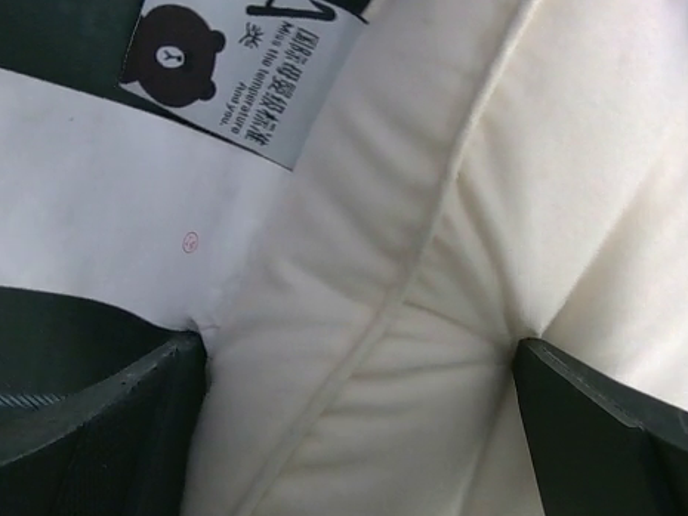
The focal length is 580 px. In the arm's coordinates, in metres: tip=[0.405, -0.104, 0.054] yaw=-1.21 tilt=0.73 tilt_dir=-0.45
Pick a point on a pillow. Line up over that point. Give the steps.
Pillow: pixel (518, 170)
Spot straight below the gripper: (364, 349)
Gap right in the picture ≈ 0.028 m
Gap up in the picture ≈ 0.047 m
Picture right, in the arm's axes = (cos(yaw), sin(yaw)) = (cos(-1.21), sin(-1.21)) = (0.353, -0.936)
Picture up, in the arm's axes = (-sin(yaw), cos(yaw)) = (0.936, 0.353)
Move = gap right × picture right + gap up × picture up = 0.028 × (0.353, -0.936) + 0.047 × (0.936, 0.353) = (0.054, -0.010) m
Target = tip + move = (0.405, -0.104) + (0.054, -0.010) = (0.459, -0.114) m
Length of the move = √(0.054² + (-0.010)²) = 0.055 m
Lined up before the move (within 0.02 m)? 0.055 ≥ 0.02, so no
